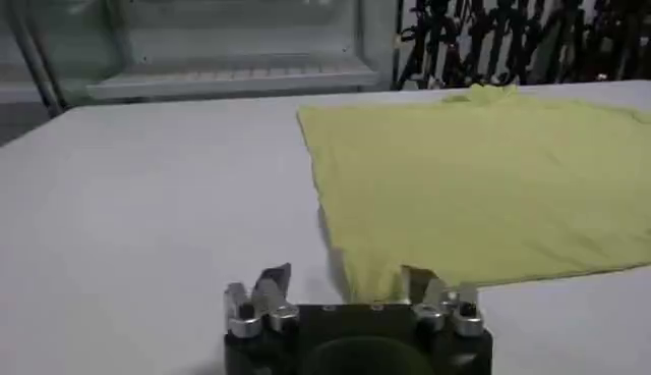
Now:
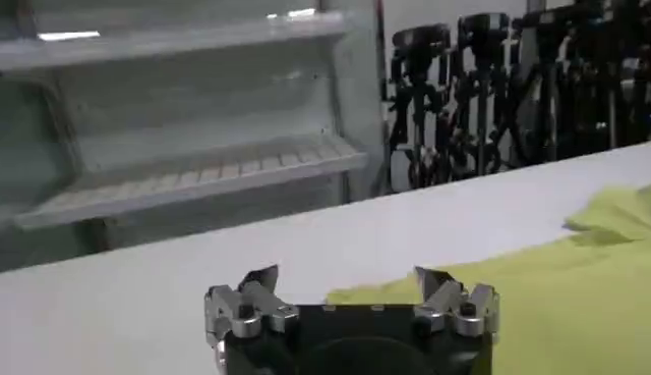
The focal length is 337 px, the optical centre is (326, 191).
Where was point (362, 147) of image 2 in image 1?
[375, 67]
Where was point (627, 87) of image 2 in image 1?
[643, 44]
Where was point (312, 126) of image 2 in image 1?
[336, 45]
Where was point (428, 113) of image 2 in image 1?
[441, 44]
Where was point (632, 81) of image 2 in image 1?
[647, 38]
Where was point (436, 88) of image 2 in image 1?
[453, 20]
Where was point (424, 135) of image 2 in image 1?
[436, 66]
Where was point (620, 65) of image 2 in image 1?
[642, 21]
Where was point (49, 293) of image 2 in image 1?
[143, 116]
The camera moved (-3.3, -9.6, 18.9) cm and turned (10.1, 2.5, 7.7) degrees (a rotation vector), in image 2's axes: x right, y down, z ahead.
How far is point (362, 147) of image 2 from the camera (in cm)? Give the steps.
In image 1: (375, 67)
Lens distortion: small
Corrected for the turn = (375, 67) rotated by (-10.1, -2.5, -7.7) degrees = (346, 127)
Parallax in y = 127 - 147 = -20 px
Pixels from centre = 127 - 191 = -64 px
Depth = (focal length * move down - pixels from centre * move ahead) / parallax = (337 * (-9.6) - (-64) * 18.9) / (-20) = (-3235.2 - (-1209.6)) / (-20) = -2025.6 / (-20) = 101.3 cm
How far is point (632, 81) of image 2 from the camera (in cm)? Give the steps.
In image 1: (647, 38)
Lens distortion: small
Corrected for the turn = (647, 38) rotated by (-10.1, -2.5, -7.7) degrees = (583, 73)
Parallax in x = 583 - 632 = -49 px
Pixels from centre = 583 - 326 = 257 px
Depth = (focal length * move right - pixels from centre * move ahead) / parallax = (337 * (-3.3) - 257 * 18.9) / (-49) = (-1112.1 - 4857.3) / (-49) = -5969.4 / (-49) = 121.8 cm
